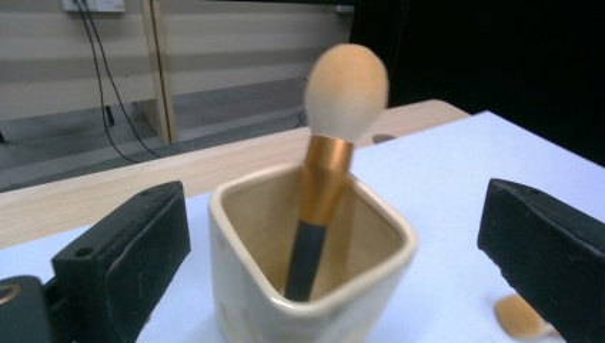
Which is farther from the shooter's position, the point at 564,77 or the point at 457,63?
the point at 457,63

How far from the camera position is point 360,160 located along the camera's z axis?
0.387 metres

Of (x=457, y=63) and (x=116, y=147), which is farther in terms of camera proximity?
(x=116, y=147)

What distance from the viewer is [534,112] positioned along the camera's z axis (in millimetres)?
1020

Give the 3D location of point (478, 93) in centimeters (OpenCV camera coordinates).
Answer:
(65.8, -29.2, 115.4)

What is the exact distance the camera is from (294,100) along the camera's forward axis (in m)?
2.036

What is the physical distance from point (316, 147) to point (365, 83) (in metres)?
0.040

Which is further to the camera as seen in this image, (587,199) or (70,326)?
(587,199)

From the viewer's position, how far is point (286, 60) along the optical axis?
5.305 feet

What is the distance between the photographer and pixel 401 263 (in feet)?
0.443

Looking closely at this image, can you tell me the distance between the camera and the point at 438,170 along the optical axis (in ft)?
1.294

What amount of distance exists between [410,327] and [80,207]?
1.013ft

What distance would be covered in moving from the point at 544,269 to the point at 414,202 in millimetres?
276

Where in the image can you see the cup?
[317,289]

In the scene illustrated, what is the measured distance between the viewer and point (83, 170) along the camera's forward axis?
1.248 meters

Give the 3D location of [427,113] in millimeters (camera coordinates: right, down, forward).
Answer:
(230, -107, 572)

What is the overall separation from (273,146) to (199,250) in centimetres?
20.2

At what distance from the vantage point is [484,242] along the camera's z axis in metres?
0.090
